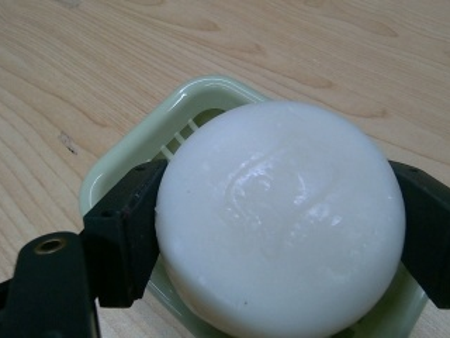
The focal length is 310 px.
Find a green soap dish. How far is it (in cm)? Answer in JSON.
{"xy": [211, 95], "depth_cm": 13.7}
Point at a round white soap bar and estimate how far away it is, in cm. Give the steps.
Pixel: (281, 210)
Edge pixels: (156, 219), (404, 219)
Size in the image = 404 - 156 = 248 px
Actual size ≈ 6.0 cm
Depth = focal length · actual size / size in the image = 310 · 6.0 / 248 = 7.5 cm
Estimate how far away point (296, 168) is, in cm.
7.4
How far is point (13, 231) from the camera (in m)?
0.14
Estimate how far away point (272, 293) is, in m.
0.07
